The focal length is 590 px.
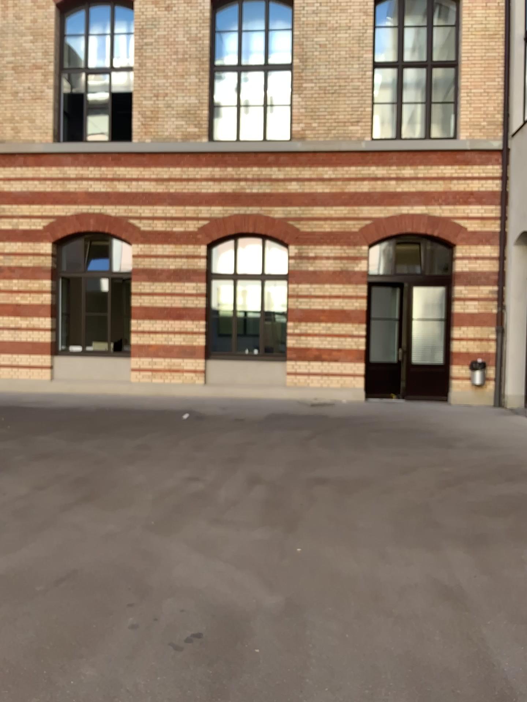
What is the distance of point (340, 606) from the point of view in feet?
9.90

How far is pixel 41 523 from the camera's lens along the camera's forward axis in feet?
14.2

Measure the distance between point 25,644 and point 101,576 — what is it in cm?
79

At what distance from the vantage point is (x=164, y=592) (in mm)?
3164

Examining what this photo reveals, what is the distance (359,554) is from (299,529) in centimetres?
59

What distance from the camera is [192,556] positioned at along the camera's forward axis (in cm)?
368

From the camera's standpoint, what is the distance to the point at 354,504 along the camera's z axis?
15.6 feet

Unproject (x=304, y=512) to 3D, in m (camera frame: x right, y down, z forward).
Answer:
(0.31, 1.27, 4.57)

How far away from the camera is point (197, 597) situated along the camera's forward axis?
3100 mm

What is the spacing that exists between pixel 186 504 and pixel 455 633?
8.31 feet

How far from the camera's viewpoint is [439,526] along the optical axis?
4.25 metres

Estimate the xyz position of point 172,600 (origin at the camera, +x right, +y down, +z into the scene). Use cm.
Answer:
(-48, 131, 307)

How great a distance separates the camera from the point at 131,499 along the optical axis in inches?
193

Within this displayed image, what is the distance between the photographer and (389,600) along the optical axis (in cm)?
308

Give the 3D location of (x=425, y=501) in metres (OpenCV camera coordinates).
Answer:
(1.31, 1.25, 4.81)
